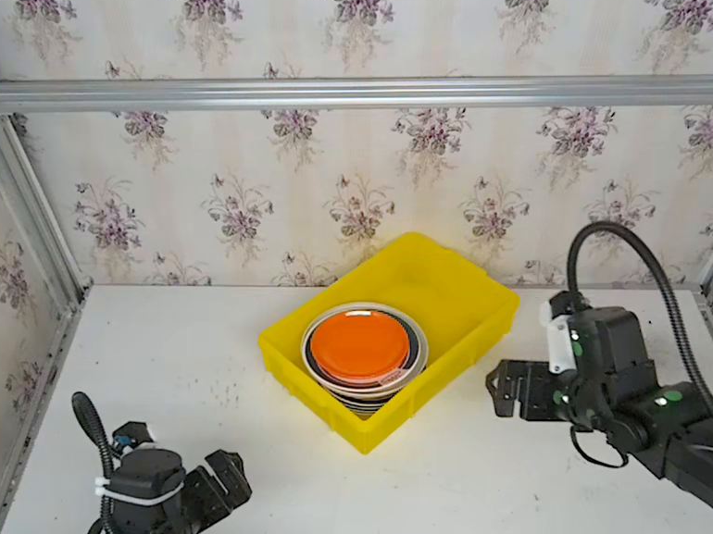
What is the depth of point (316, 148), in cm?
110.3
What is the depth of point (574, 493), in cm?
98.1
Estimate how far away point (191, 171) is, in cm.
113.9
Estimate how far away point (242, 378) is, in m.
1.10
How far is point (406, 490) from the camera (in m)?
0.98
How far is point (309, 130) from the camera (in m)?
1.08
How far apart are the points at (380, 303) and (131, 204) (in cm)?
46.4
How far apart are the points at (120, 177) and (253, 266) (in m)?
0.27
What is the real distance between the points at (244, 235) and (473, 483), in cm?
59.4
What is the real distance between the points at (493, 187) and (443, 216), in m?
0.10
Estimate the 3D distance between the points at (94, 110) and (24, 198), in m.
0.18
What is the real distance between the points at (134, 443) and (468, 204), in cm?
71.2
